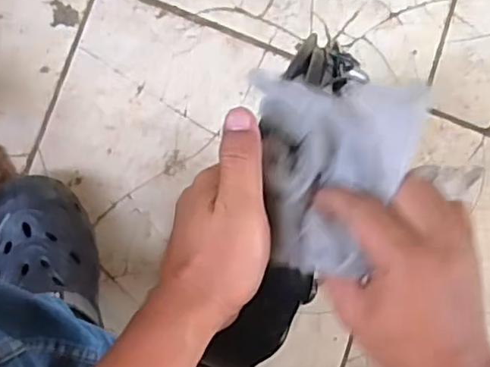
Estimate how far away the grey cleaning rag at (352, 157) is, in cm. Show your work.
Endpoints: (350, 83), (350, 278)
True size ≈ 11.0 cm
Apparent size = 278 - 83 = 195 px
Focal length ≈ 580 px
Depth = focal length · true size / apparent size = 580 · 11.0 / 195 = 32.7 cm
